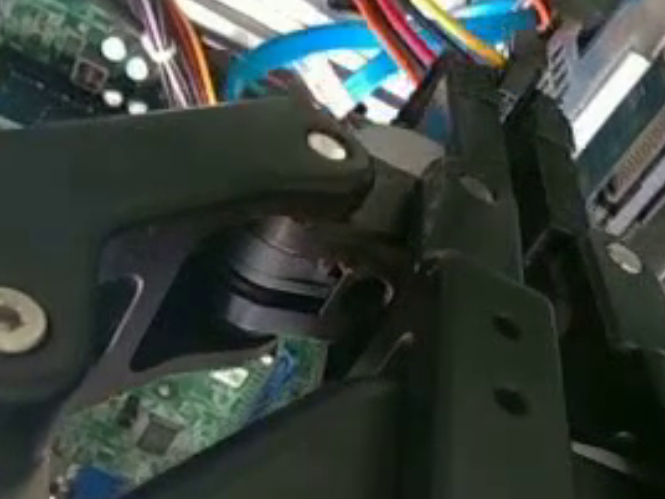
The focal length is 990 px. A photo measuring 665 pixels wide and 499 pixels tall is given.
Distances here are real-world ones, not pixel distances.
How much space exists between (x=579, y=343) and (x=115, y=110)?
0.257m

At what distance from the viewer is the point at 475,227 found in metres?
0.109

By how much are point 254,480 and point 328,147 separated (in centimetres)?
4.8

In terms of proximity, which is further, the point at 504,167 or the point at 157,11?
the point at 157,11

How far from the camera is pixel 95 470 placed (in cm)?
47.1

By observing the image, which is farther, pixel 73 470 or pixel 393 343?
pixel 73 470

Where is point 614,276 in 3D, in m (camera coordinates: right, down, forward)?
(0.035, 0.003, 0.121)

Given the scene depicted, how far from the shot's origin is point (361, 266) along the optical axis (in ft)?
0.366

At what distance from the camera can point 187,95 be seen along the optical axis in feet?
0.927

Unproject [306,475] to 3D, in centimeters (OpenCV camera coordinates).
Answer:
(-0.2, 1.7, 7.6)

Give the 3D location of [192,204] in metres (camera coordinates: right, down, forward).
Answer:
(-0.013, -0.004, 0.095)

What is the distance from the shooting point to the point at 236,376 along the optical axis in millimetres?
425

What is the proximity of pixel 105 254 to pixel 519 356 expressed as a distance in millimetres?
37

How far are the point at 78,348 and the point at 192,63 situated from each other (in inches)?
8.29

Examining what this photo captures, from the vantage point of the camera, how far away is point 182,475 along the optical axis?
7.3 centimetres

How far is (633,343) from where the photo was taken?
0.356ft

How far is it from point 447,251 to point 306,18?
25.1 centimetres

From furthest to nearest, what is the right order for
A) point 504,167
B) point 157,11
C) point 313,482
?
point 157,11
point 504,167
point 313,482

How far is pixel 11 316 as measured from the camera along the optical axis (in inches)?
2.91

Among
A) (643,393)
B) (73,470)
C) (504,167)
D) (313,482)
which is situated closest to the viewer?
(313,482)

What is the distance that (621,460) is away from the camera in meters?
0.093

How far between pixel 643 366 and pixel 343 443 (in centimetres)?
3.7
